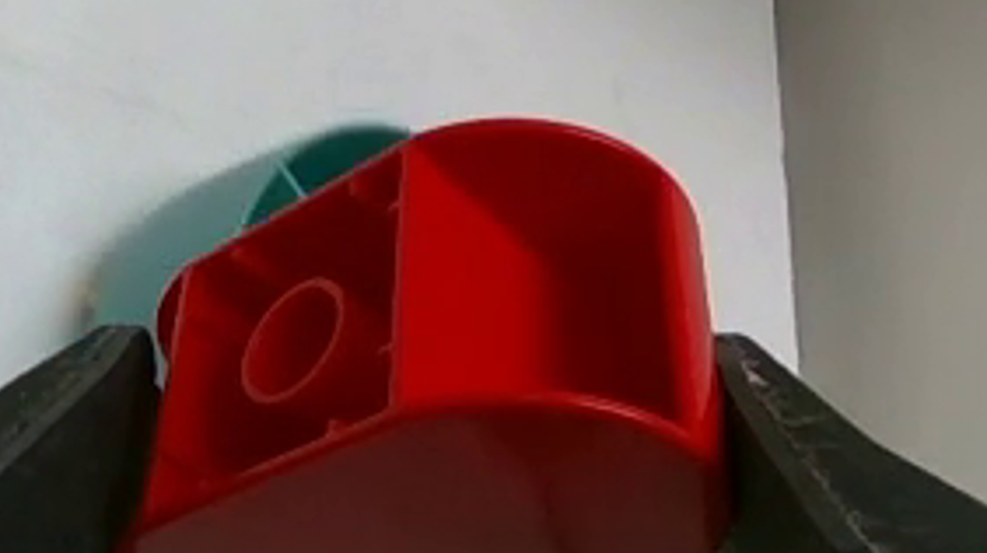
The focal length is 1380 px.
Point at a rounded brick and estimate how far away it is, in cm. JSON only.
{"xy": [425, 390], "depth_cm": 11.0}
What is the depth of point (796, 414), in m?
0.116
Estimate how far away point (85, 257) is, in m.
0.470
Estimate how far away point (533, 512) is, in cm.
12.0
